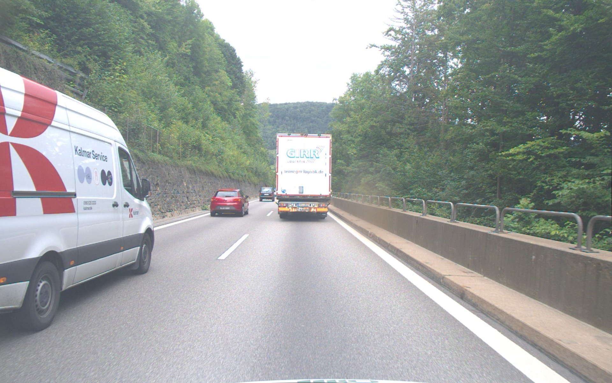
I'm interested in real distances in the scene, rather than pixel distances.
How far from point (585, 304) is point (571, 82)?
13446 mm

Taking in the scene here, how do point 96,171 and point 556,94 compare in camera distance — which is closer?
point 96,171

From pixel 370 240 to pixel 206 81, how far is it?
61554 millimetres

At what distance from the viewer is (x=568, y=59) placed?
1696cm

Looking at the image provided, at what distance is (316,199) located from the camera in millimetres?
24760

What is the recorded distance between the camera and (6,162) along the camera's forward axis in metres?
4.73

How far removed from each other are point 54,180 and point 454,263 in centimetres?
699

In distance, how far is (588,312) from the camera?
18.2 ft

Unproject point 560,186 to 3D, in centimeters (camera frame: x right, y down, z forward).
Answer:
(806, -6, 1660)

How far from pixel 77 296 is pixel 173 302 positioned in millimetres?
1379

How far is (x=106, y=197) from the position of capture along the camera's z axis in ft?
23.2

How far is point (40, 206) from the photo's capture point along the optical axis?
521 centimetres

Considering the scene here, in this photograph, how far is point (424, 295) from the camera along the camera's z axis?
297 inches

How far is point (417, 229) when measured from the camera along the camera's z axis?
1360 centimetres

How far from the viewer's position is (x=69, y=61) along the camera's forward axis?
21035mm

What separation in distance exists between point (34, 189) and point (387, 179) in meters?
44.0

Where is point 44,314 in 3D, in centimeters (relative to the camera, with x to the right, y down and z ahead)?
(-309, 139, 597)

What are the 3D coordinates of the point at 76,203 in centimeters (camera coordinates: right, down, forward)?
(-278, 16, 609)

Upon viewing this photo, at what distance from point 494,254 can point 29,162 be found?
6.64m

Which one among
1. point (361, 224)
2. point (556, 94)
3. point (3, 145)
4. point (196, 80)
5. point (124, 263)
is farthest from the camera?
point (196, 80)

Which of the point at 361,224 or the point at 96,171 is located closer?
the point at 96,171

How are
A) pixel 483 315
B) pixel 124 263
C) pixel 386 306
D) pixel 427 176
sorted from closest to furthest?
1. pixel 483 315
2. pixel 386 306
3. pixel 124 263
4. pixel 427 176

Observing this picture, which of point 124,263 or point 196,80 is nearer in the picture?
point 124,263
